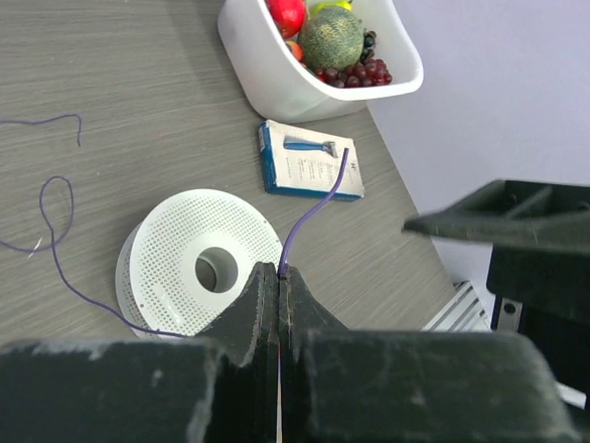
Query: For point (185,23) and point (94,119), whose distance to the camera is larger?
Result: Point (185,23) is the farther one.
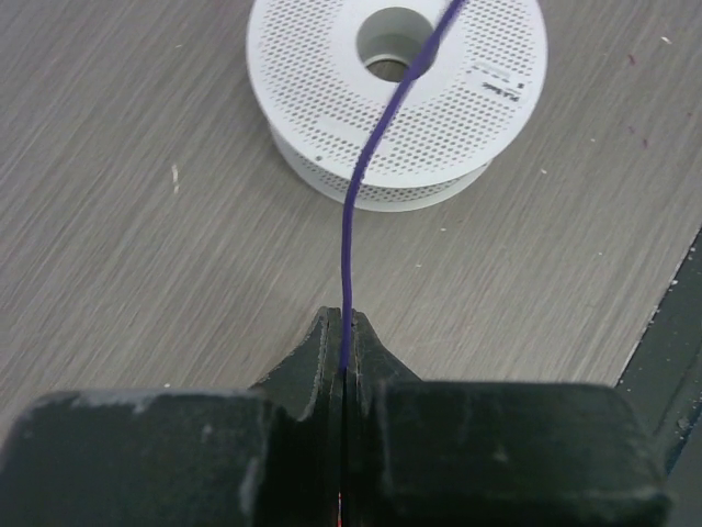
Query: For point (602,15) and point (494,17), whose distance to the camera is larger?
Result: Point (602,15) is the farther one.
